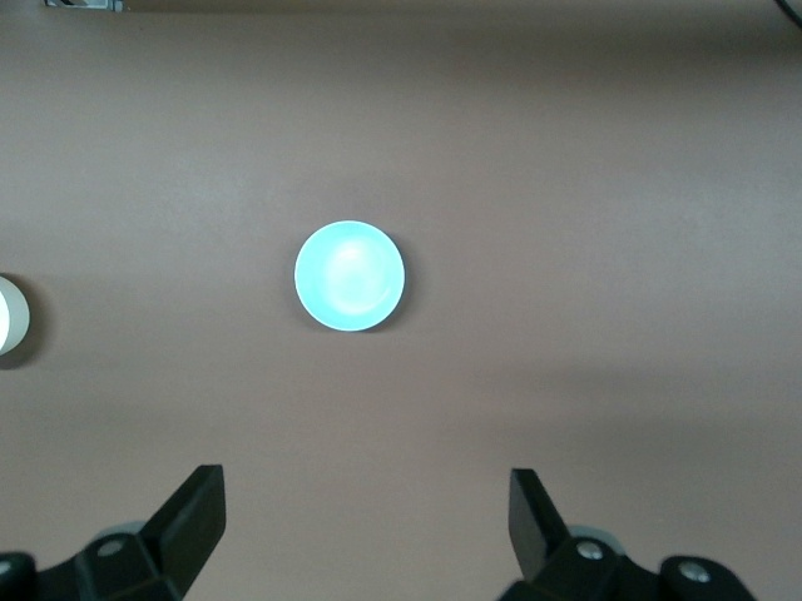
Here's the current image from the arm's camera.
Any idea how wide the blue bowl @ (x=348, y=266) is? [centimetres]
Around 12.2 centimetres, I'd say.
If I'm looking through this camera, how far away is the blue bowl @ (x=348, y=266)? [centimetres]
Looks like 57.3 centimetres.
